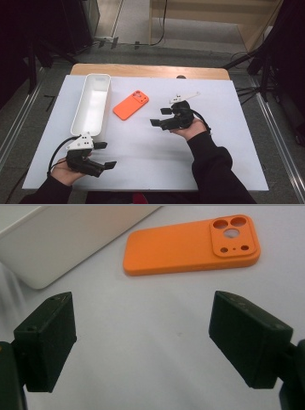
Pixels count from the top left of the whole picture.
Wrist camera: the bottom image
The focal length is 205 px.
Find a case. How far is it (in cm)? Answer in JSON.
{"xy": [192, 245], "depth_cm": 24.1}
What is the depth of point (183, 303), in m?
0.216
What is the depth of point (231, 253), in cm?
21.8
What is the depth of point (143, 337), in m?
0.209
